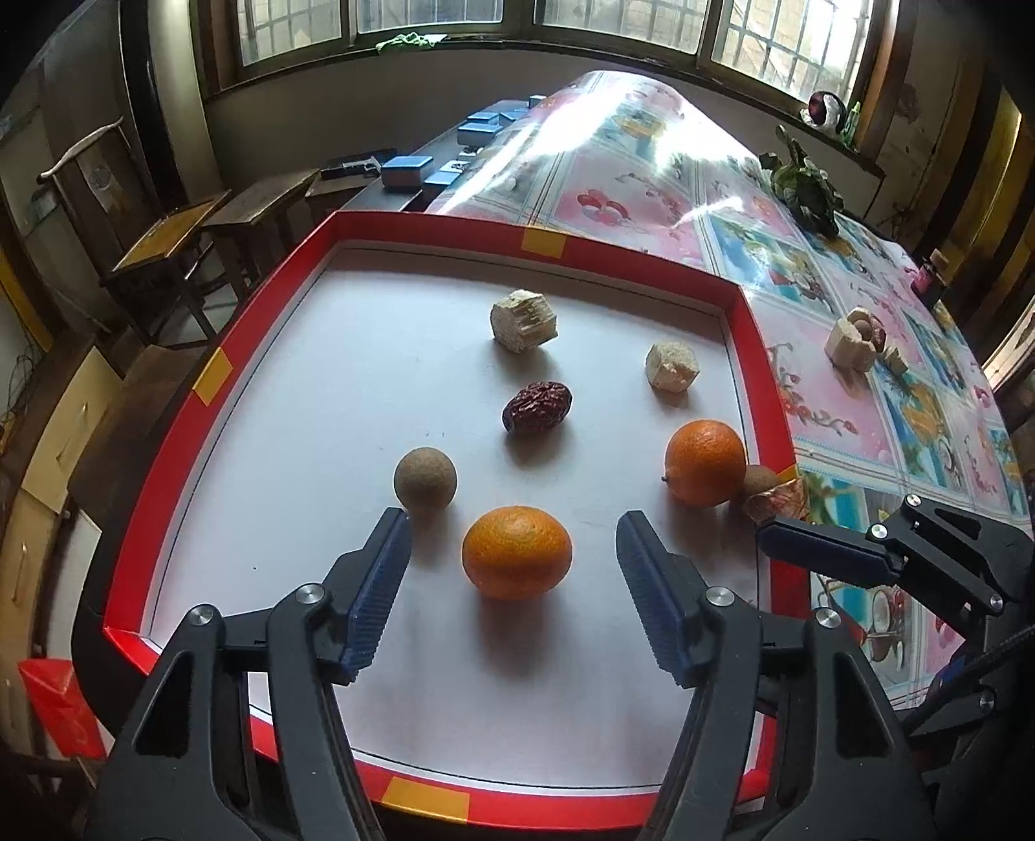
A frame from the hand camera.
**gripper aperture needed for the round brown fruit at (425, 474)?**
0.9 inches

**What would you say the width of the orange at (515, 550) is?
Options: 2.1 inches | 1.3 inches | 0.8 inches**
1.3 inches

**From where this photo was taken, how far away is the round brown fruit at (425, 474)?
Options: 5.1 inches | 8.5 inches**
5.1 inches

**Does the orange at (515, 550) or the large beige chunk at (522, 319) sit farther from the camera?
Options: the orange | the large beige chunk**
the large beige chunk

